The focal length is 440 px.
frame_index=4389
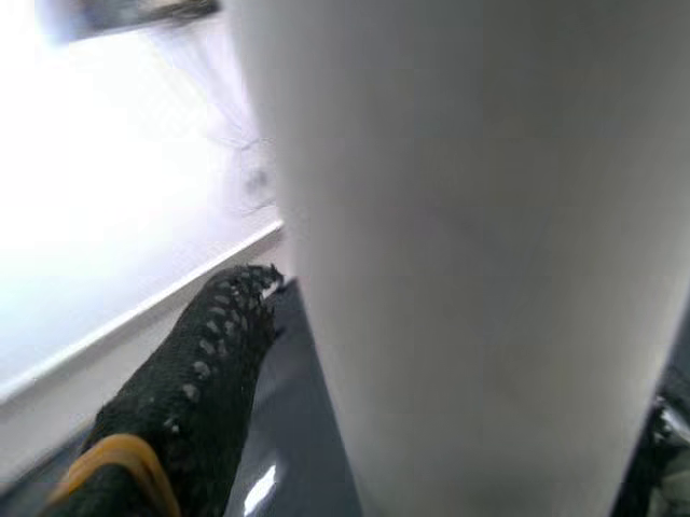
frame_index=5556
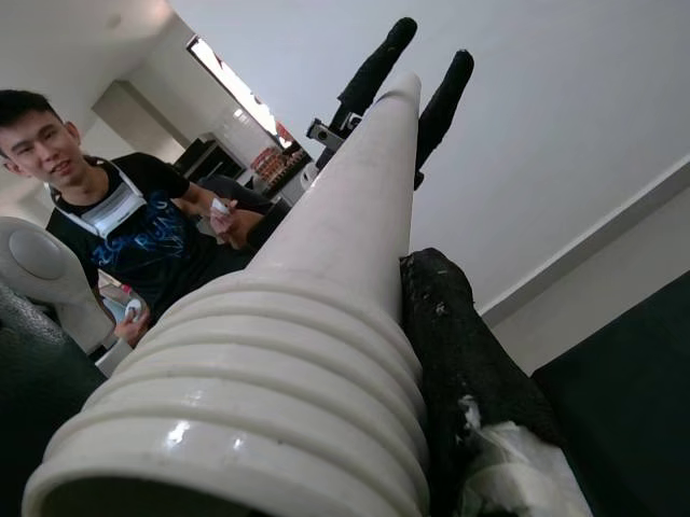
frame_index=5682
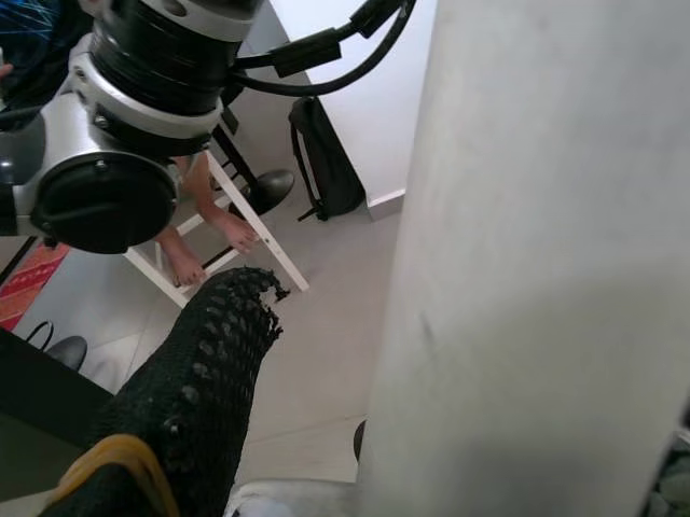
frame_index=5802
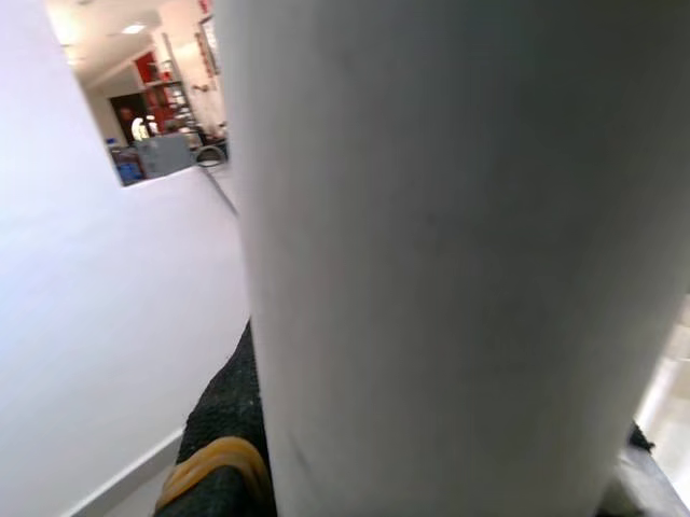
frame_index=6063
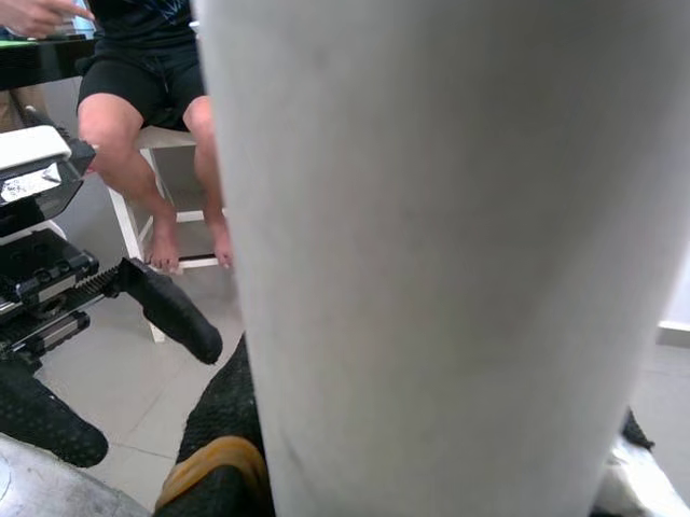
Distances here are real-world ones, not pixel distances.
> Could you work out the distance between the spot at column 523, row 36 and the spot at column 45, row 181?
Roughly 20.6 centimetres.
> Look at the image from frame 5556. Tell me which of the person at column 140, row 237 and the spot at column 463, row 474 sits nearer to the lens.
I'd say the spot at column 463, row 474.
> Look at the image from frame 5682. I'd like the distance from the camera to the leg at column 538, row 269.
6.6 centimetres.
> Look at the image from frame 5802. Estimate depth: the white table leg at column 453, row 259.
The white table leg at column 453, row 259 sits about 5.1 centimetres away.
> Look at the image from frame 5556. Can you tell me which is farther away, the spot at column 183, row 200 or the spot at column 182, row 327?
I think the spot at column 183, row 200.
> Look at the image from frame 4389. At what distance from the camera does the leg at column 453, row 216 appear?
Maybe 3.5 centimetres.
